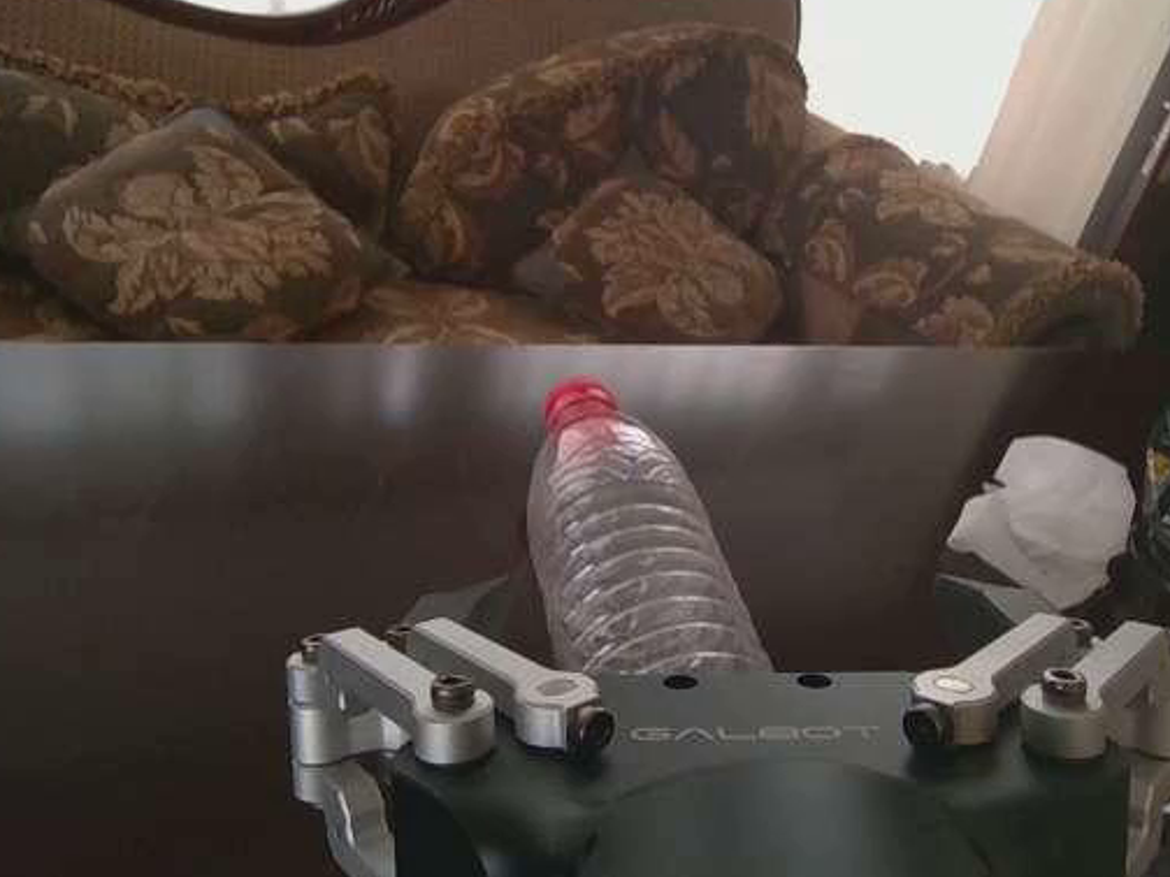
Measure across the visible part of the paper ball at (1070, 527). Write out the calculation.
True size ≈ 6.5 cm
Opposite edges: (992, 483), (1117, 554)
Apparent size = √((1117 − 992)² + (554 − 483)²) = 144 px
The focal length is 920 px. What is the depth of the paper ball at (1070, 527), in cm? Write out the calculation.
Depth = focal length × true size ÷ apparent size = 920 × 6.5 ÷ 144 = 41.5 cm
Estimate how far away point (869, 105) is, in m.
2.794
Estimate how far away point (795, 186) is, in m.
1.644
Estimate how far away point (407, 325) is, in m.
1.237
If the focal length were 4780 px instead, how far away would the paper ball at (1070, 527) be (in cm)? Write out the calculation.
Depth = focal length × true size ÷ apparent size = 4780 × 6.5 ÷ 144 = 215.8 cm
